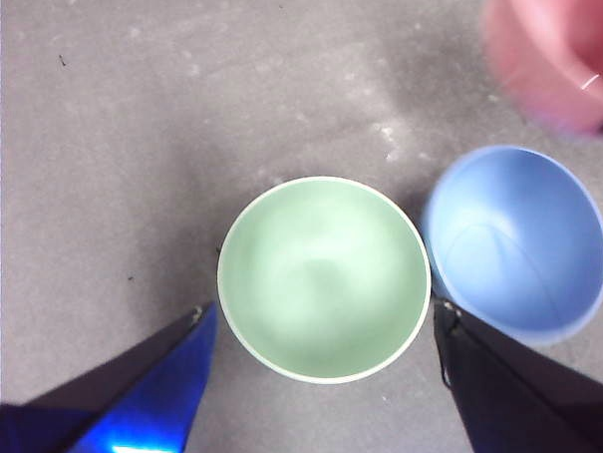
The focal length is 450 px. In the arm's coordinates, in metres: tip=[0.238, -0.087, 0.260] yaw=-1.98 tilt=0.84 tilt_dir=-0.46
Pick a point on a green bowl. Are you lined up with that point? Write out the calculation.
Green bowl: pixel (324, 276)
Going straight down, the gripper lands at: (309, 414)
Error right in the image ≈ 0.010 m
Error up in the image ≈ 0.108 m
Image right, in the arm's axes = (cos(yaw), sin(yaw)) = (cos(-1.98), sin(-1.98)) = (-0.398, -0.917)
Image up, in the arm's axes = (-sin(yaw), cos(yaw)) = (0.917, -0.398)
Move = error right * image right + error up * image up = 0.010 * (-0.398, -0.917) + 0.108 * (0.917, -0.398) = (0.095, -0.052) m
Goal = tip + move = (0.238, -0.087) + (0.095, -0.052) = (0.333, -0.139) m
Distance to move = sqrt(0.095^2 + (-0.052)^2) = 0.108 m
Lined up (within 0.02 m)? 0.108 >= 0.02, so no
